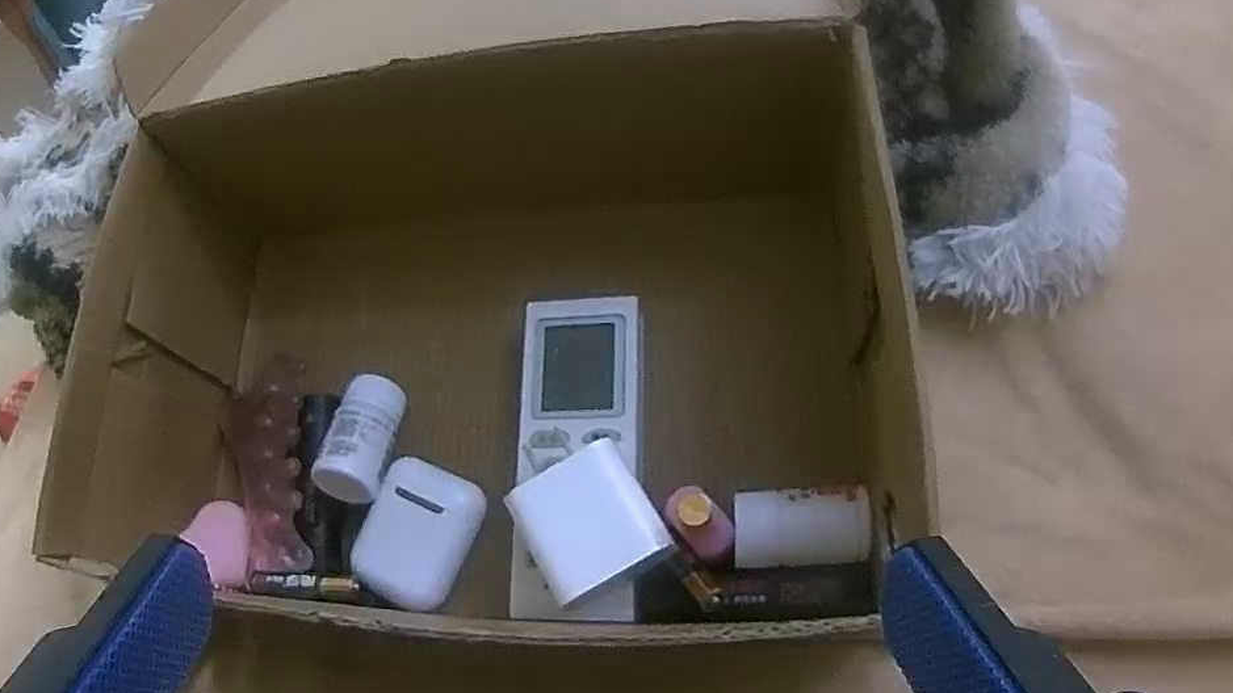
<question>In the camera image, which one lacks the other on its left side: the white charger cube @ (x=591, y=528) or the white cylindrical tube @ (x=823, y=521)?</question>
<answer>The white charger cube</answer>
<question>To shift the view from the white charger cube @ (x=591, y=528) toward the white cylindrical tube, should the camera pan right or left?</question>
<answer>Right</answer>
